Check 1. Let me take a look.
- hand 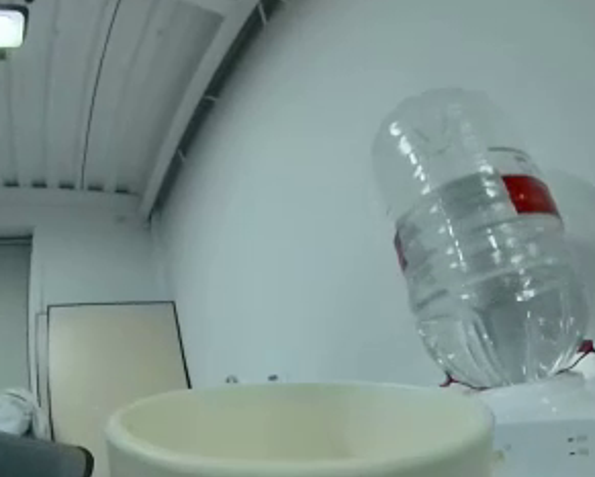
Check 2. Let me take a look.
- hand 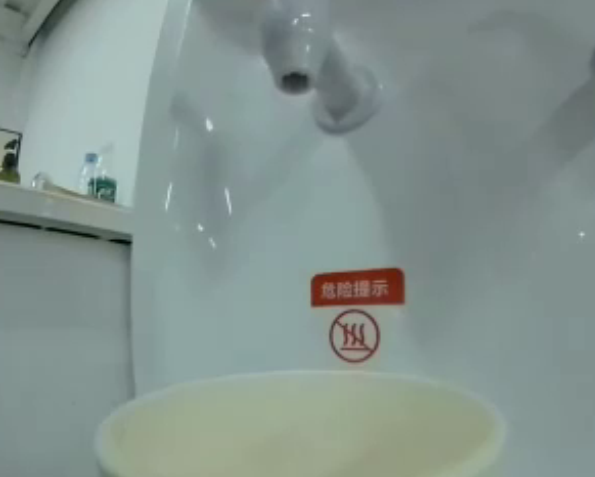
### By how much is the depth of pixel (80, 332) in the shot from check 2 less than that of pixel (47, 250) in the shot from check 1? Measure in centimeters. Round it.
142 cm

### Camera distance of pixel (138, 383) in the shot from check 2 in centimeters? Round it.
approximately 52 cm

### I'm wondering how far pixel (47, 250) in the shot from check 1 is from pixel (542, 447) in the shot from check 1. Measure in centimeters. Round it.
approximately 262 cm

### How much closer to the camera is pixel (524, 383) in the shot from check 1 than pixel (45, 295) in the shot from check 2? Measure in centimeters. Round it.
18 cm

